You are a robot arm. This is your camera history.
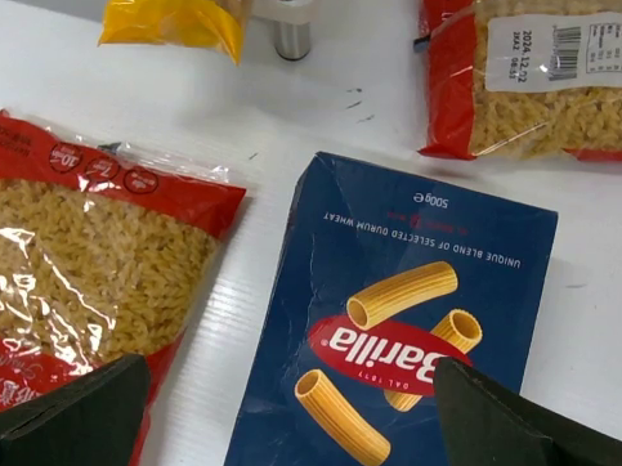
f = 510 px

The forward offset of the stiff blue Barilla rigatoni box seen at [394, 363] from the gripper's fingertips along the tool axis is 6.5 cm.
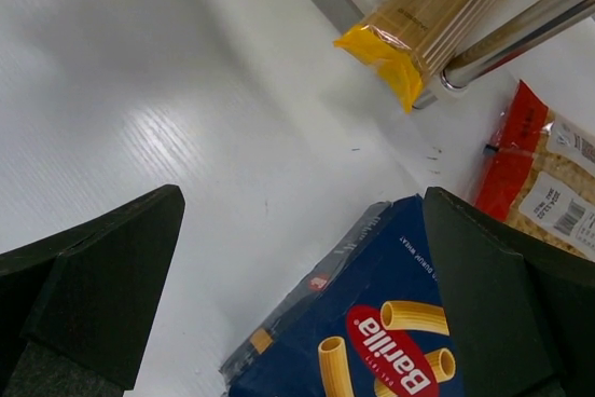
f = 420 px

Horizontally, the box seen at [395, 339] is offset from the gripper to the right.
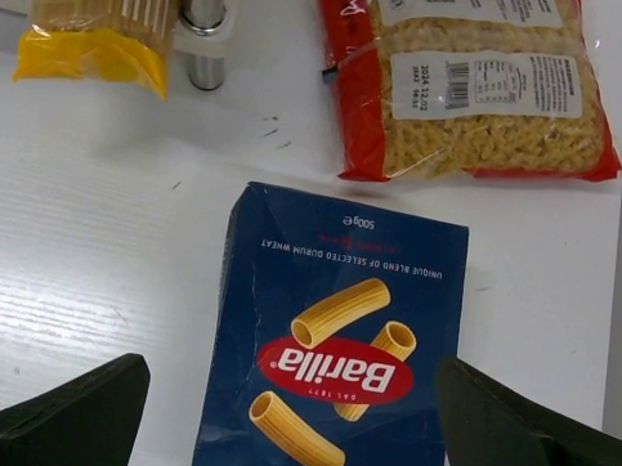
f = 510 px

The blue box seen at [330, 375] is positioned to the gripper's right.
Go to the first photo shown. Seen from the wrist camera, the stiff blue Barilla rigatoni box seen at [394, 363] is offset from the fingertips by 5.0 cm to the right.
